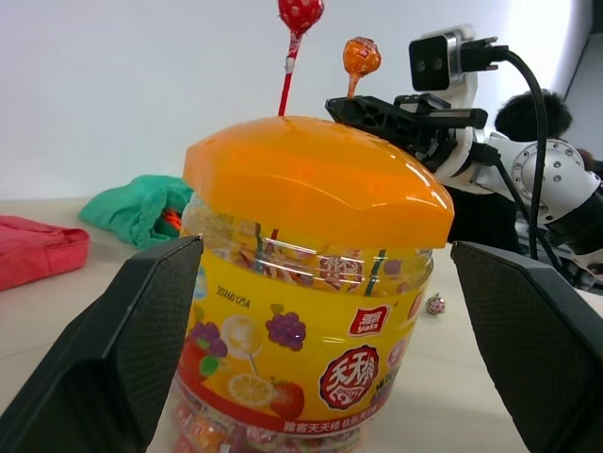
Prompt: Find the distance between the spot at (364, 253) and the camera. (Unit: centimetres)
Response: about 13.8 cm

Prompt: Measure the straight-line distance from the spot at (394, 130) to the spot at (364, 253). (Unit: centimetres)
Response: about 15.0 cm

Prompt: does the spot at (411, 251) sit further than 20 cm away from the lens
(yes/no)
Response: no

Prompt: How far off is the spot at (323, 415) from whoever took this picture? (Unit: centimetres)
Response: about 16.2 cm

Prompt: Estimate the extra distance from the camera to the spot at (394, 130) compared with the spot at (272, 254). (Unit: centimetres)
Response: about 12.0 cm

